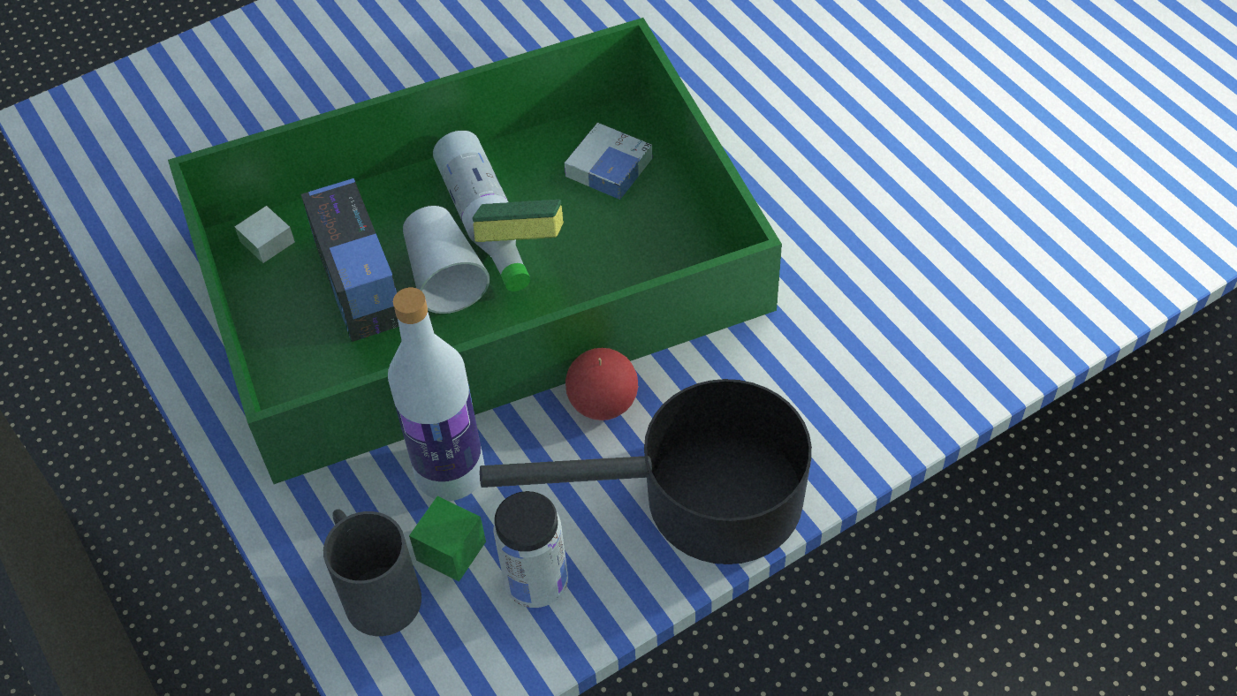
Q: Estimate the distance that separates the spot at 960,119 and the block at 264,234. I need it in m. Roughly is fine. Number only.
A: 0.9
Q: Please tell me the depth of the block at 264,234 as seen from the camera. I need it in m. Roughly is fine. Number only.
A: 1.8
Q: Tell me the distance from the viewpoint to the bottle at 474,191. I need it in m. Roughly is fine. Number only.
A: 1.8
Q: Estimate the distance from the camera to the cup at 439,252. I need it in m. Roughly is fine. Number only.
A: 1.7
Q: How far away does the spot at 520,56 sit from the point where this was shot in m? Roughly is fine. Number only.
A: 1.9
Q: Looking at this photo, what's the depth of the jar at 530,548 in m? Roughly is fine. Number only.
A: 1.4
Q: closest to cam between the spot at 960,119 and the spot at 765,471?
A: spot at 765,471
